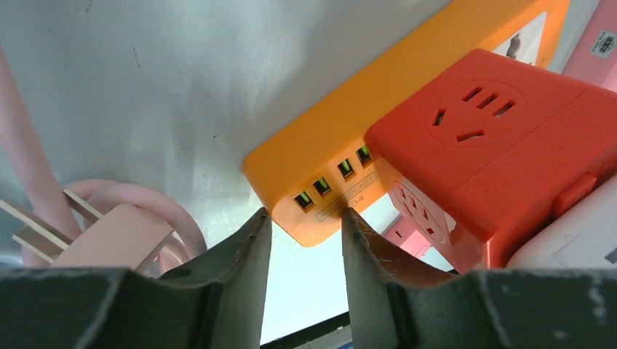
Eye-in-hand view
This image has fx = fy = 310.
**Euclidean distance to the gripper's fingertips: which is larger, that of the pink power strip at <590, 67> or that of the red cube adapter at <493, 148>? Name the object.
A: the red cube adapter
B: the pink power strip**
B

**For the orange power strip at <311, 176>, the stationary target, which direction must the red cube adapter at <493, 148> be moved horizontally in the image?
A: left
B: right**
A

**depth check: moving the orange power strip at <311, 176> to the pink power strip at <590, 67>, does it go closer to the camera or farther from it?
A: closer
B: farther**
B

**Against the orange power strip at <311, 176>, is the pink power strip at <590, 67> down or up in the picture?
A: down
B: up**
B

